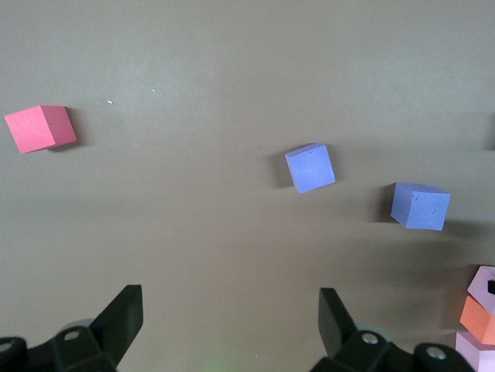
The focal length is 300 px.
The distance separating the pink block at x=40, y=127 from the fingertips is 447 millimeters.
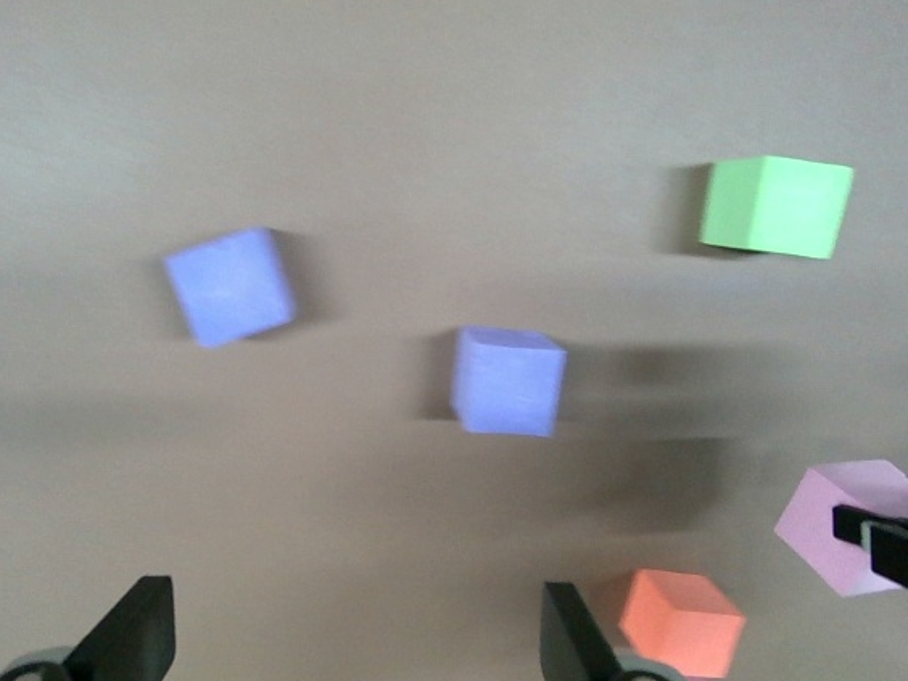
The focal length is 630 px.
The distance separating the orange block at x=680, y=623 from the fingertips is 410 millimeters.
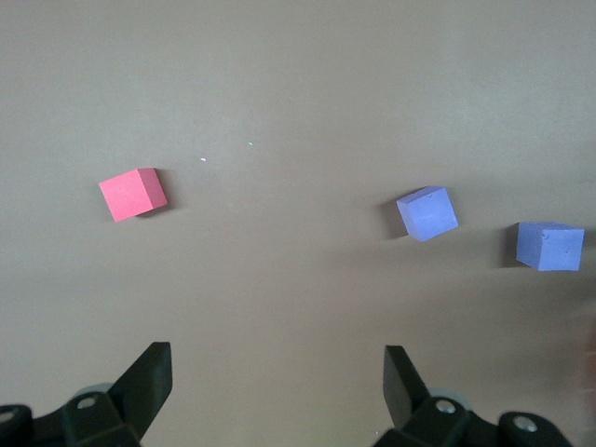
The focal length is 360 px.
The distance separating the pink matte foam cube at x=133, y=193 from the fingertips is 422 millimeters.
